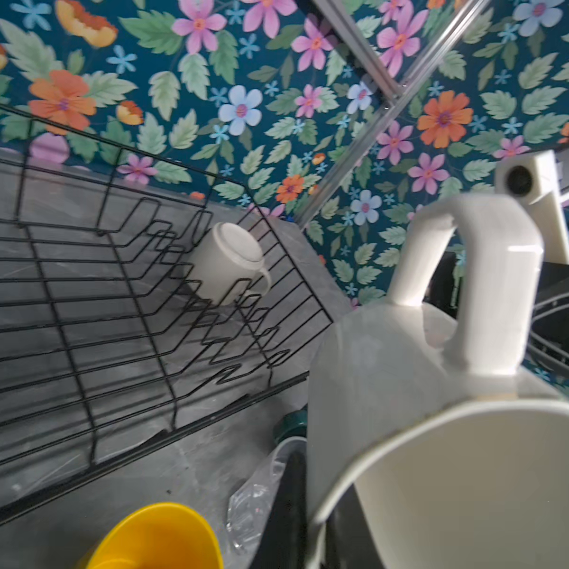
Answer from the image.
the white mug at (228, 257) broader than 50 millimetres
Yes
what's the real distance the white mug at (228, 257) to the dish rack at (60, 358)
Use millimetres. Digits only.
192
